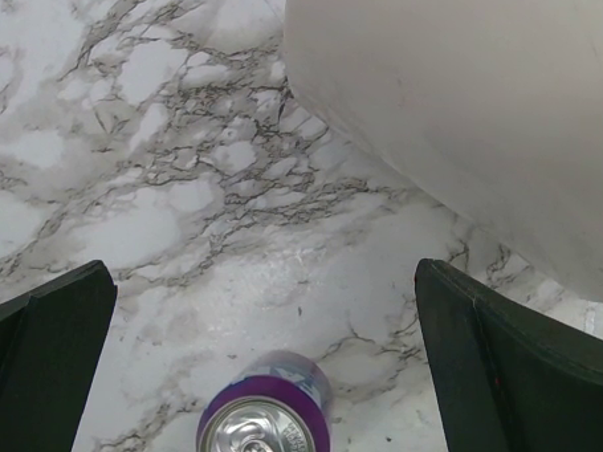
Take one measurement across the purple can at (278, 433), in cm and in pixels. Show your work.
True size ~ 6.1 cm
Edge pixels: (198, 432), (329, 435)
Size in pixels = sqrt((329 - 198)**2 + (435 - 432)**2) = 131 px
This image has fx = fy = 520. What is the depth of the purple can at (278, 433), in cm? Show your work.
Distance from the camera = focal length * true size / size in pixels = 520 * 6.1 / 131 = 24.2 cm
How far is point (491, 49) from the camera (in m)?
0.151
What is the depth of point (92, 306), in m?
0.135
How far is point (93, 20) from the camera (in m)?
0.401
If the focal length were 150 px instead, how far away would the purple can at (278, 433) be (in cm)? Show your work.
Distance from the camera = focal length * true size / size in pixels = 150 * 6.1 / 131 = 7.0 cm
